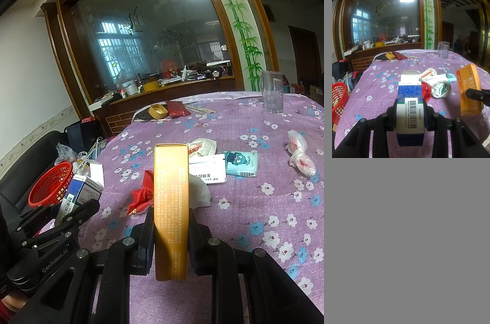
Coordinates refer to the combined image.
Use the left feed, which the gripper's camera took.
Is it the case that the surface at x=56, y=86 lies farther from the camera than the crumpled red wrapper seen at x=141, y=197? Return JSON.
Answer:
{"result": true}
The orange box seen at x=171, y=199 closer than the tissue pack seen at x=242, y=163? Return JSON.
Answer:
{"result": true}
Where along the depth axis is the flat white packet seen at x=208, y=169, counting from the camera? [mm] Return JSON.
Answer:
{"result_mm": 252}
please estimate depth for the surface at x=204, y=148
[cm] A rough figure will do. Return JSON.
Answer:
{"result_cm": 30}
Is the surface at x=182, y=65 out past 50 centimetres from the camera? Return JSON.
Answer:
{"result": true}
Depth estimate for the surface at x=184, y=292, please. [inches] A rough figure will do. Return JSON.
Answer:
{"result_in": 5}
